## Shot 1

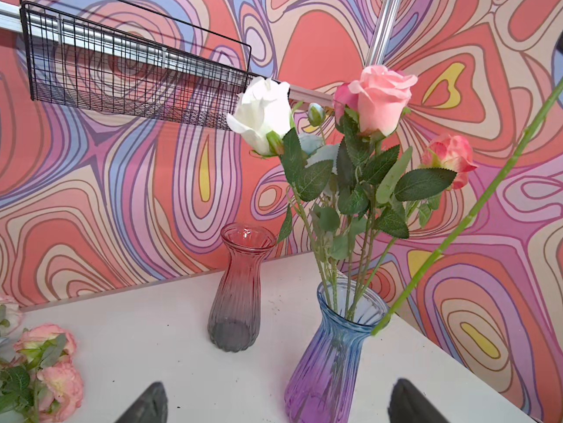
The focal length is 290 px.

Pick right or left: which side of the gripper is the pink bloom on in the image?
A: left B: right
A
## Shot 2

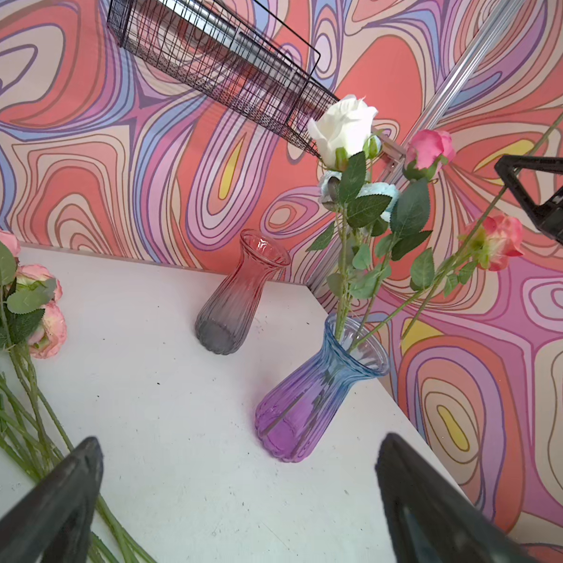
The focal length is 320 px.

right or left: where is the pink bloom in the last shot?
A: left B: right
A
